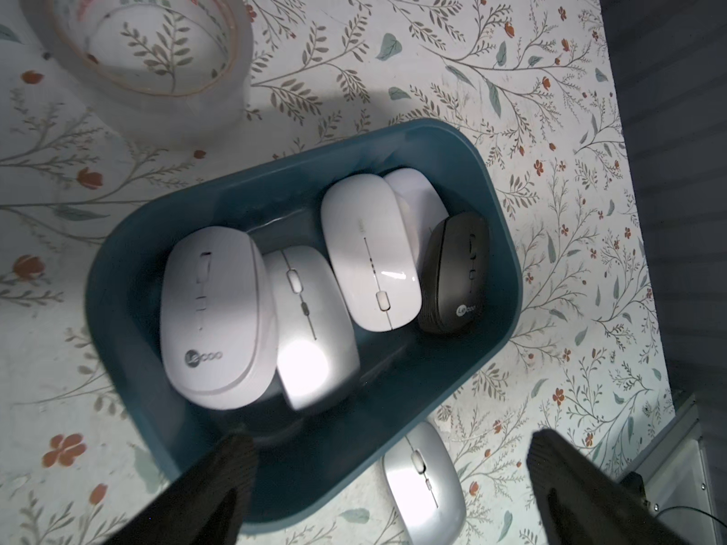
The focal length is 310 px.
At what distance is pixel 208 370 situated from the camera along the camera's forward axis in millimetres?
166

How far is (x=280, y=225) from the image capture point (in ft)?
0.735

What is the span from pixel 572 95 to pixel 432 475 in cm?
44.7

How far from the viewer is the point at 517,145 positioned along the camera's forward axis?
0.330 meters

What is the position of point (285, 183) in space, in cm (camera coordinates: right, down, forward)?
(-4.5, -4.9, 18.4)

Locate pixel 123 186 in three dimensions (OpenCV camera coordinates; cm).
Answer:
(-14.1, -4.8, 19.3)

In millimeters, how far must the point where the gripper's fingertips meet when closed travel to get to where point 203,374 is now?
115

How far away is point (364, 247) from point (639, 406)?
0.463m

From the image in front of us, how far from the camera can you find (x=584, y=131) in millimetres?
381

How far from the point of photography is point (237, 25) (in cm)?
17.8

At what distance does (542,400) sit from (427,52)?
35.9cm

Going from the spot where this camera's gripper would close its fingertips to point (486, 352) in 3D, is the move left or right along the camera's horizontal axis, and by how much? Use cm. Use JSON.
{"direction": "right", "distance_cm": 8.1}

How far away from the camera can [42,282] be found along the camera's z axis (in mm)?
178

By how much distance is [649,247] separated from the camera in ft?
1.571

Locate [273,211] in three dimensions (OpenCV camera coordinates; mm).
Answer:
(-61, -39, 216)

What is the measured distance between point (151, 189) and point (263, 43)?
0.127 m

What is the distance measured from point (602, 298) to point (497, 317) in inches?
9.79

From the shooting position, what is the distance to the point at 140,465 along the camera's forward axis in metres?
0.189

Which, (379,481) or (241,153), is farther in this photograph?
(379,481)

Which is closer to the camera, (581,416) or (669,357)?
(581,416)

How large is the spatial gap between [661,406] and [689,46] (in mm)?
484

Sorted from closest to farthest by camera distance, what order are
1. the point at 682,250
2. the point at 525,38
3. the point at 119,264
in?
the point at 119,264
the point at 525,38
the point at 682,250

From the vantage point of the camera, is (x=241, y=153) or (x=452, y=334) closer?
(x=241, y=153)

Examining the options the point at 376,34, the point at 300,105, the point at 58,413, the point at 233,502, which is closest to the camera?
the point at 233,502

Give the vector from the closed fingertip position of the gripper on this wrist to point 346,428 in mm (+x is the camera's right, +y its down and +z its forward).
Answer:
(-19, 47, 110)

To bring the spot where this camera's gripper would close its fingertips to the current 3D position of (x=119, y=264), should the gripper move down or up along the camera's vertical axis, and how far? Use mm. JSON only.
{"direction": "up", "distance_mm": 53}

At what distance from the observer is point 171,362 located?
172 mm
